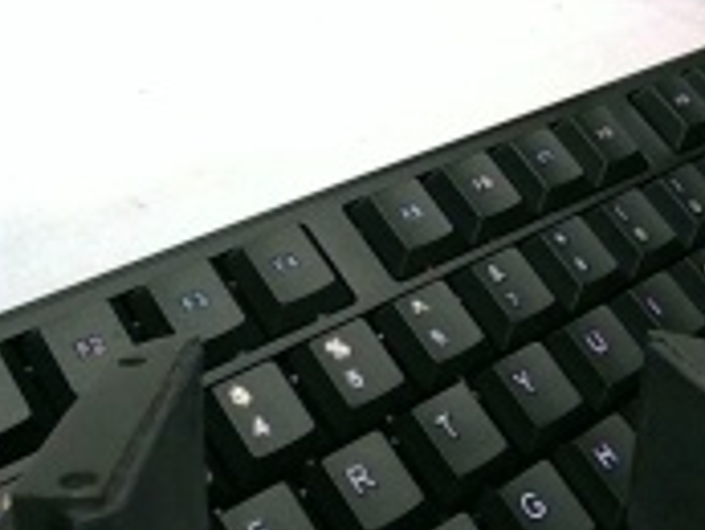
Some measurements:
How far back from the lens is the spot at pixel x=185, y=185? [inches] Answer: I'd estimate 7.6 in.
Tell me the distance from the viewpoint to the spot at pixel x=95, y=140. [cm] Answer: The spot at pixel x=95, y=140 sits about 19.5 cm away.
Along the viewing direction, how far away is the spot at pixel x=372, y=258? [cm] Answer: 17.0 cm or so.
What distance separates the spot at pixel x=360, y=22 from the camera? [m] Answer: The depth is 0.240 m.
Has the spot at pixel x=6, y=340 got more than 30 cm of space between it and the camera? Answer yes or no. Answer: No
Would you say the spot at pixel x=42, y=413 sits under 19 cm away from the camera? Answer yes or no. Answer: Yes
